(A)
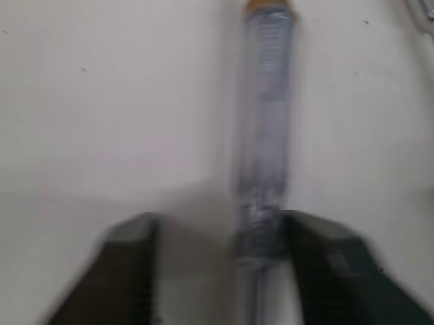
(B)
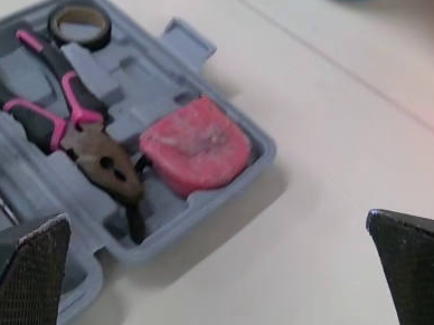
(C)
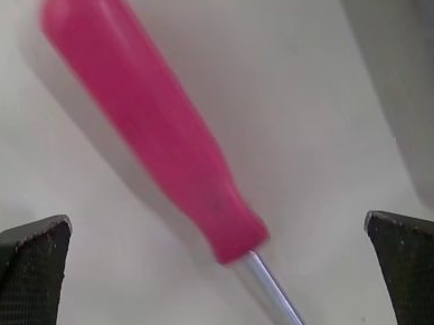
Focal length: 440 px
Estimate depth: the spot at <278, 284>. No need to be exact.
In this image, the depth of the spot at <278, 284> is roughly 143 mm.
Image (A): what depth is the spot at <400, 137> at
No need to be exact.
The spot at <400, 137> has a depth from the camera of 113 mm.
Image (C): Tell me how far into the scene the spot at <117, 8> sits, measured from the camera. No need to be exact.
The z-distance from the camera to the spot at <117, 8> is 98 mm.
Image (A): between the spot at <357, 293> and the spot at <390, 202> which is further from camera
Comparing the spot at <390, 202> and the spot at <357, 293>, the more distant object is the spot at <390, 202>.
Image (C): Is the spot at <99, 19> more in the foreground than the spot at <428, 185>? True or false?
true
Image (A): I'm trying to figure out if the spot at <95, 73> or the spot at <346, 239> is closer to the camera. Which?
Measured from the camera, the closer of the spot at <95, 73> and the spot at <346, 239> is the spot at <346, 239>.
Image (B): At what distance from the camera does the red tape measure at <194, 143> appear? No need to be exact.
Measured from the camera, the red tape measure at <194, 143> is 253 mm away.
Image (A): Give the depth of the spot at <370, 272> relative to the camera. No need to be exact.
The distance from the camera to the spot at <370, 272> is 72 mm.
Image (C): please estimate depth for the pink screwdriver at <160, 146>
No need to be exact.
Looking through the camera, the pink screwdriver at <160, 146> is about 110 mm away.
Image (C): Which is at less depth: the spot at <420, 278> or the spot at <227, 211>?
Between the spot at <420, 278> and the spot at <227, 211>, the one more in the foreground is the spot at <420, 278>.
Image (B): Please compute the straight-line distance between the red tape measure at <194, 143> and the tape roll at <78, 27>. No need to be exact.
The red tape measure at <194, 143> and the tape roll at <78, 27> sit about 137 mm from each other.
